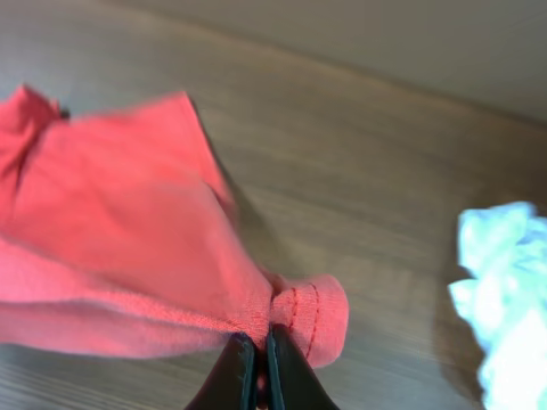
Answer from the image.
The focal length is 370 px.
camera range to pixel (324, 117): 52.7 cm
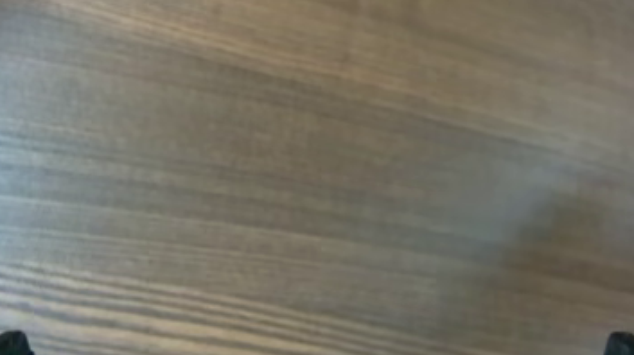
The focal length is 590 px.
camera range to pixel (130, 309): 27.1 cm
